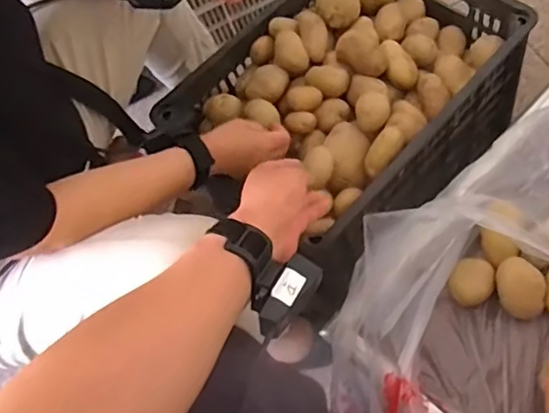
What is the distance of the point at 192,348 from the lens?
414mm

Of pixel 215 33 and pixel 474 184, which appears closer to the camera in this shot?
pixel 474 184

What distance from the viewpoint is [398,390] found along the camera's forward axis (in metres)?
0.556

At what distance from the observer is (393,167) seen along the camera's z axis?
73.5cm

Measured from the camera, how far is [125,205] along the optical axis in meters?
0.658

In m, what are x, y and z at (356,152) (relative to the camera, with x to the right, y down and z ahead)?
(0.117, -0.075, 0.779)

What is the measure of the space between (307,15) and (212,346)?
23.85 inches

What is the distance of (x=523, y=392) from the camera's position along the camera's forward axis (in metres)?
0.586

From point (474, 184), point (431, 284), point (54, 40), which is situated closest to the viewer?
point (431, 284)

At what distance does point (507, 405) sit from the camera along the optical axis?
0.587 m

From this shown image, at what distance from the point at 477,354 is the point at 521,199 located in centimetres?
19.7

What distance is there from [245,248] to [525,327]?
354 millimetres

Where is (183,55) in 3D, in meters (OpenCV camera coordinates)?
(-0.151, -0.261, 0.999)

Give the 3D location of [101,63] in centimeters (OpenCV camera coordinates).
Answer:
(-23.8, -20.3, 83.7)

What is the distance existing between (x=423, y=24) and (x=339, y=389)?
0.596 meters

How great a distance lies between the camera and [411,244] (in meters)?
0.601

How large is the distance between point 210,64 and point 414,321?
527 millimetres

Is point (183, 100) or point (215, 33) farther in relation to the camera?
point (215, 33)

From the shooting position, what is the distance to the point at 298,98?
0.825 m

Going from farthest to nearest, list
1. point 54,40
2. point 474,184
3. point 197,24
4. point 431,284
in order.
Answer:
point 197,24, point 54,40, point 474,184, point 431,284

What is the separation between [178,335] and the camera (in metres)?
0.411

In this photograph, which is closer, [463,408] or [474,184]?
[463,408]

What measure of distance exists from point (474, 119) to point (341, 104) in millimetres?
231
